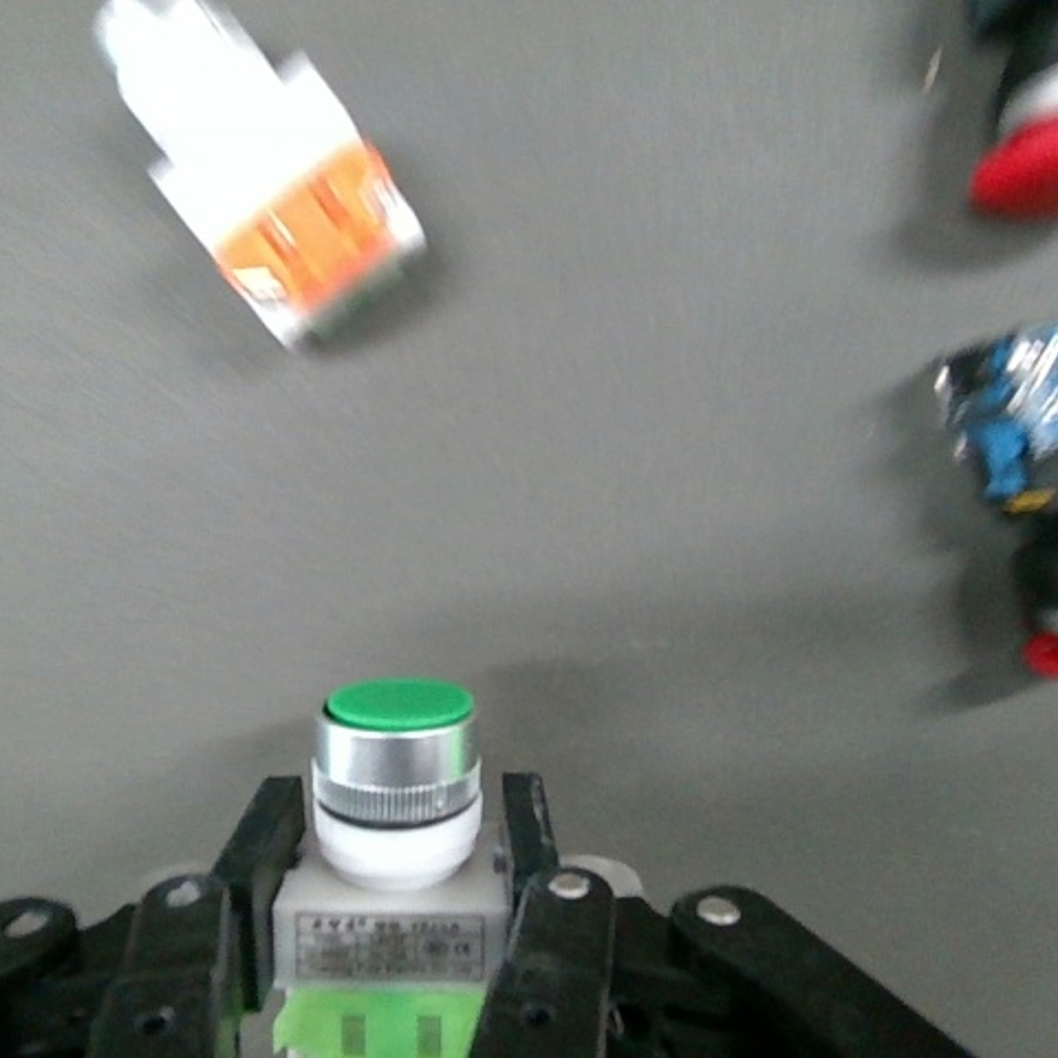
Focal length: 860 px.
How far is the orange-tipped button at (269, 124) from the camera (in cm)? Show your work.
Physical size ≈ 3.8 cm
Edges: (169, 201), (325, 83)
Size in the image = √((325 - 169)² + (201 - 83)²) = 196 px
Distance from the camera = focal length · physical size / size in the image = 860 · 3.8 / 196 = 16.7 cm
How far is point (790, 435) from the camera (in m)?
0.196
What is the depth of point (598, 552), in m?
0.197
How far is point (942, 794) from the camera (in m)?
0.205
